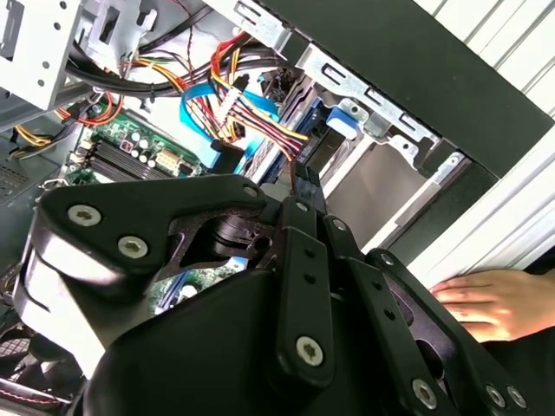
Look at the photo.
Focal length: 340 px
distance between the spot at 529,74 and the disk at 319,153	10.4 in.
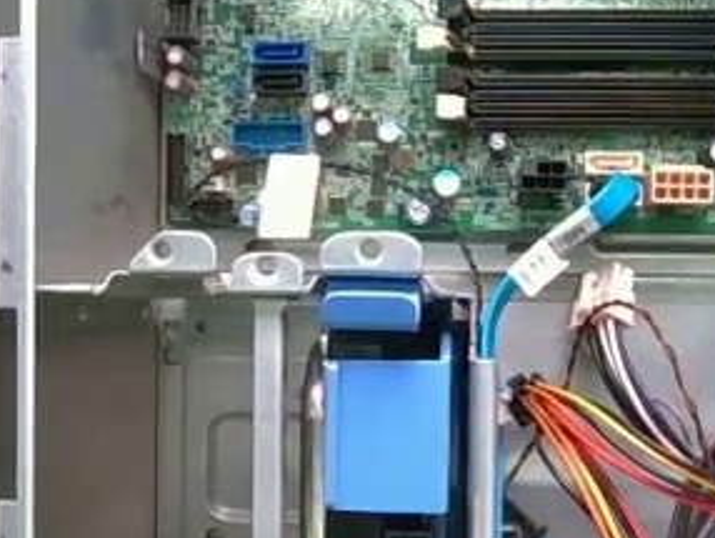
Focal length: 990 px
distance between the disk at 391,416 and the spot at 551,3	7.3 in.
